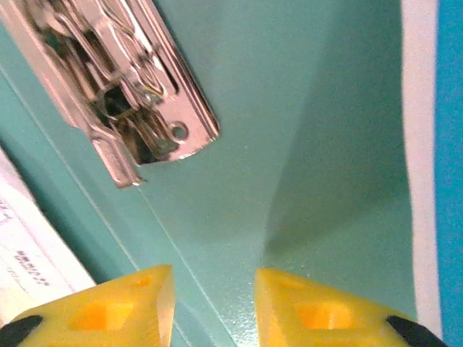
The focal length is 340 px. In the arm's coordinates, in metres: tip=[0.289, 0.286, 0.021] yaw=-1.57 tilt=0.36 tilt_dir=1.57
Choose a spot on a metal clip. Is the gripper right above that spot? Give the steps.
Metal clip: pixel (112, 57)
Where the gripper would land: (224, 264)
Offset right in the picture ~ -0.025 m
Offset up in the picture ~ 0.060 m
Picture right, in the arm's axes = (cos(yaw), sin(yaw)) = (cos(-1.57), sin(-1.57)) = (0.001, -1.000)
Picture up, in the arm's axes = (-sin(yaw), cos(yaw)) = (1.000, 0.001)
Move = offset right * picture right + offset up * picture up = -0.025 * (0.001, -1.000) + 0.060 * (1.000, 0.001) = (0.060, 0.025) m
Target = tip + move = (0.289, 0.286) + (0.060, 0.025) = (0.349, 0.311) m
Length of the move = sqrt(0.060**2 + 0.025**2) = 0.065 m
Lined up (within 0.02 m)? 0.065 >= 0.02, so no
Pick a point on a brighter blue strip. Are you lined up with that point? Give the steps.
Brighter blue strip: pixel (460, 116)
Where the gripper would land: (224, 264)
Offset right in the picture ~ 0.046 m
Offset up in the picture ~ 0.052 m
Picture right, in the arm's axes = (cos(yaw), sin(yaw)) = (cos(-1.57), sin(-1.57)) = (0.001, -1.000)
Picture up, in the arm's axes = (-sin(yaw), cos(yaw)) = (1.000, 0.001)
Move = offset right * picture right + offset up * picture up = 0.046 * (0.001, -1.000) + 0.052 * (1.000, 0.001) = (0.052, -0.046) m
Target = tip + move = (0.289, 0.286) + (0.052, -0.046) = (0.341, 0.240) m
Length of the move = sqrt(0.052**2 + (-0.046)**2) = 0.069 m
Lined up (within 0.02 m)? 0.069 >= 0.02, so no
